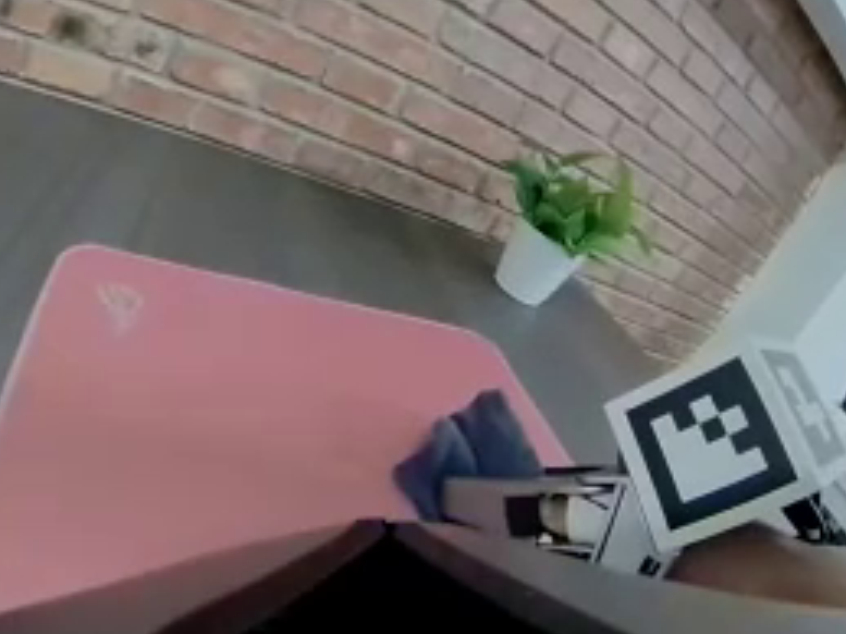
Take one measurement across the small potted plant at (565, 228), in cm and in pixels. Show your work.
Physical size ≈ 15.7 cm
Edges: (514, 228), (635, 228)
Size in the image = 635 - 514 = 121 px
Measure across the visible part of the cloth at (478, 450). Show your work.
Physical size ≈ 8.3 cm
Edges: (402, 489), (522, 429)
Size in the image = √((522 - 402)² + (489 - 429)²) = 134 px
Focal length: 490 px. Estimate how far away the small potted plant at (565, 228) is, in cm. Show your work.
Depth = focal length · physical size / size in the image = 490 · 15.7 / 121 = 63.6 cm
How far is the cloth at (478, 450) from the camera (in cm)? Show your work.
Depth = focal length · physical size / size in the image = 490 · 8.3 / 134 = 30.4 cm
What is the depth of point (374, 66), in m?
0.629
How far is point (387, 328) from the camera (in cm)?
43.9
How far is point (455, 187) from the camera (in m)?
0.766
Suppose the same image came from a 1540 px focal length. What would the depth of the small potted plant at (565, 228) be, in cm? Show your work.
Depth = focal length · physical size / size in the image = 1540 · 15.7 / 121 = 199.8 cm
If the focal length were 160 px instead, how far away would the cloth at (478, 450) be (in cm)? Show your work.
Depth = focal length · physical size / size in the image = 160 · 8.3 / 134 = 9.9 cm
